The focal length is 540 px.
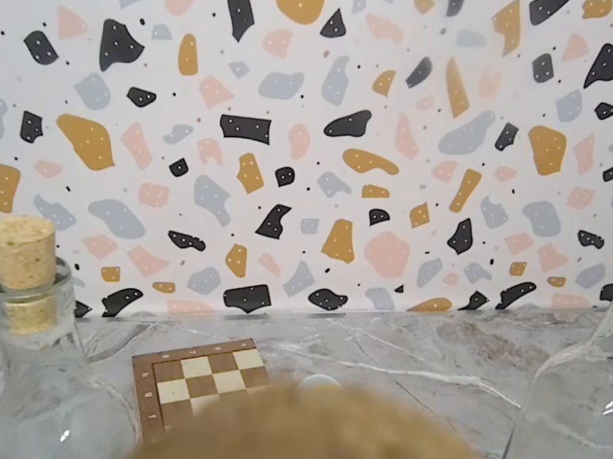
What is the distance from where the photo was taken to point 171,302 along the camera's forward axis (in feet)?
2.055

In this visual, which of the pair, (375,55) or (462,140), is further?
(462,140)

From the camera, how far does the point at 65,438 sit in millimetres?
202

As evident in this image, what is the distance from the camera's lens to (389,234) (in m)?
0.645

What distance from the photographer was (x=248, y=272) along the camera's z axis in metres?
0.631

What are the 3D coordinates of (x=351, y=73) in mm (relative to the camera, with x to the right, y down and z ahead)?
(43, -143, 562)

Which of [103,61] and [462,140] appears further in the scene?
[462,140]

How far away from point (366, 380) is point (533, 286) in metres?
0.300

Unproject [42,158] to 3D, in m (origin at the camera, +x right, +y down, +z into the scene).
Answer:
(-0.264, -0.063, 0.534)

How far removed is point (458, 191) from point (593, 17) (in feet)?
0.669

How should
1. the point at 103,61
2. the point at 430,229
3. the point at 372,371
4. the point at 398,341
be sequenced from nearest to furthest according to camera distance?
the point at 103,61, the point at 372,371, the point at 398,341, the point at 430,229

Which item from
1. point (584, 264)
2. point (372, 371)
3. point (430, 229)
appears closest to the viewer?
point (372, 371)

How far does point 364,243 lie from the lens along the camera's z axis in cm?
64.5

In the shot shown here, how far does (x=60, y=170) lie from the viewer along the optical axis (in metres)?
0.542

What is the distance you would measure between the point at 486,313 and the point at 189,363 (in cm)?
37.9

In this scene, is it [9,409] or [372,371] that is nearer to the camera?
[9,409]

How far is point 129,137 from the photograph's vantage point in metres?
0.544

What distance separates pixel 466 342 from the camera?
0.611 m

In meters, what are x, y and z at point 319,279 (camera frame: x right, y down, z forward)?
(0.014, 0.062, 0.653)

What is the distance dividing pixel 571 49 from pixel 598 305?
332 millimetres

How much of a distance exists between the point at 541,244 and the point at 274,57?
1.304 ft

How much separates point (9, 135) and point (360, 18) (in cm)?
35.6

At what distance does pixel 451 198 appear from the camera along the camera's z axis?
0.641 m
